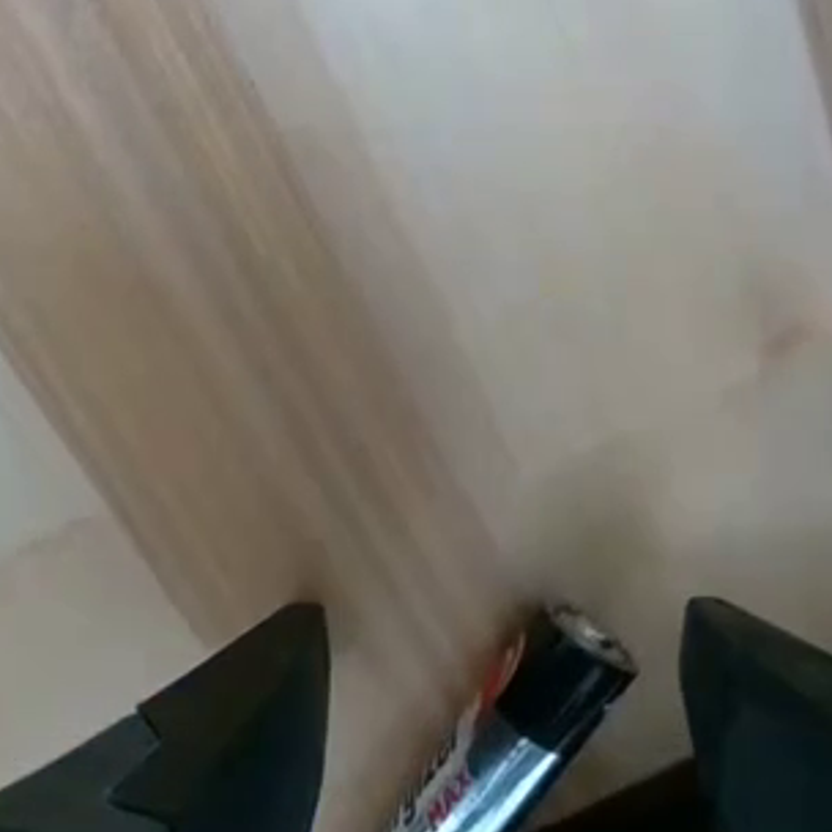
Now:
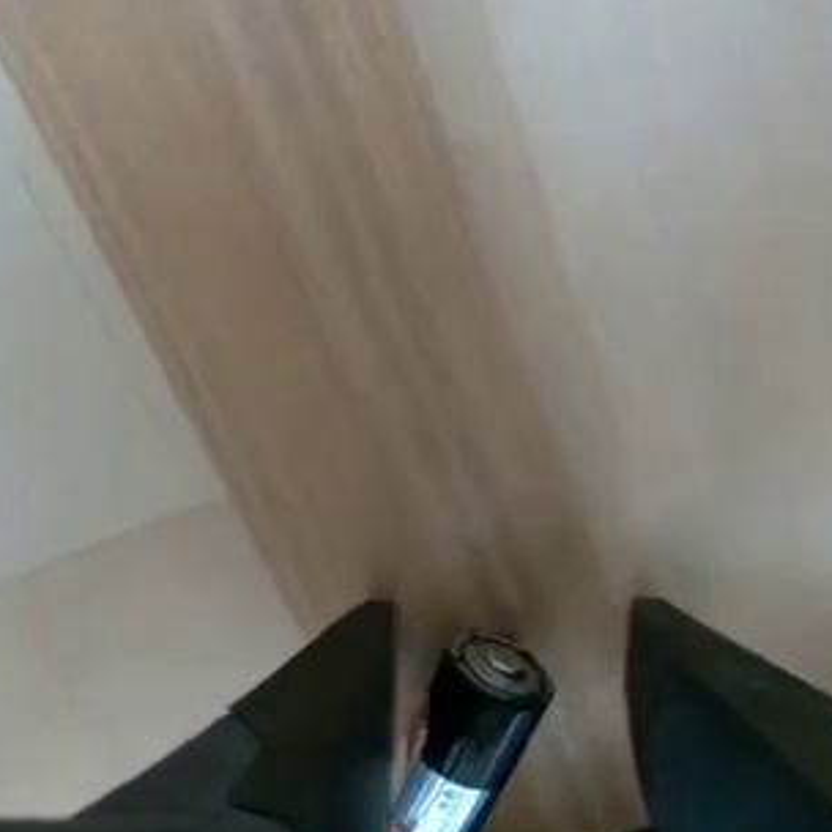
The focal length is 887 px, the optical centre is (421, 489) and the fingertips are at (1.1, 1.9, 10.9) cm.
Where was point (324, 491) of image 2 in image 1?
[201, 490]
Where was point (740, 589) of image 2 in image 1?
[644, 554]
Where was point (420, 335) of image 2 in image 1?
[285, 338]
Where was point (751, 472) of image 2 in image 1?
[630, 433]
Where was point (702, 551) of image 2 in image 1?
[596, 524]
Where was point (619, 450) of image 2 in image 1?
[495, 422]
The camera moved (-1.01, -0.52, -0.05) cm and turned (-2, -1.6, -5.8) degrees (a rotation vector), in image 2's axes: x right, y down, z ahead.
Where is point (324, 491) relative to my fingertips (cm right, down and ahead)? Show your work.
In image 1: (201, 490)
Lens distortion: small
Without the rotation = (201, 490) rotated by (2, 1.6, 5.8) degrees = (229, 438)
Shift in x = 229 − 324 = -95 px
Pixels from centre = 229 − 421 = -192 px
Depth = (focal length × move right − pixels from centre × move ahead) / shift = (887 × (-1.01) − (-192) × (-0.05)) / (-95) = (-895.87 − 9.6) / (-95) = -905.47 / (-95) = 9.5 cm
Right of the camera = (x − centre x) × depth / focal length = (324 − 421) × 9.5 / 887 = -1.0 cm
Down from the camera = (y − centre y) × depth / focal length = (491 − 489) × 9.5 / 887 = 0.0 cm
Offset = (right, down, depth) − fingertips = (-1.0, 0.0, 9.5) − (1.1, 1.9, 10.9) = (-2.1, -1.9, -1.4) cm
Would closing now pinch that exact spot? no
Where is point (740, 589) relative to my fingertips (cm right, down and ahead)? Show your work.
In image 1: (644, 554)
Lens distortion: small
Without the rotation = (644, 554) rotated by (2, 1.6, 5.8) degrees = (664, 547)
Shift in x = 664 − 740 = -76 px
Pixels from centre = 664 − 421 = 243 px
Depth = (focal length × move right − pixels from centre × move ahead) / shift = (887 × (-1.01) − 243 × (-0.05)) / (-76) = (-895.87 − (-12.15)) / (-76) = -883.72 / (-76) = 11.6 cm
Right of the camera = (x − centre x) × depth / focal length = (740 − 421) × 11.6 / 887 = 4.2 cm
Down from the camera = (y − centre y) × depth / focal length = (589 − 489) × 11.6 / 887 = 1.3 cm
Offset = (right, down, depth) − fingertips = (4.2, 1.3, 11.6) − (1.1, 1.9, 10.9) = (3.1, -0.6, 0.7) cm
Would closing now pinch that exact spot? maybe
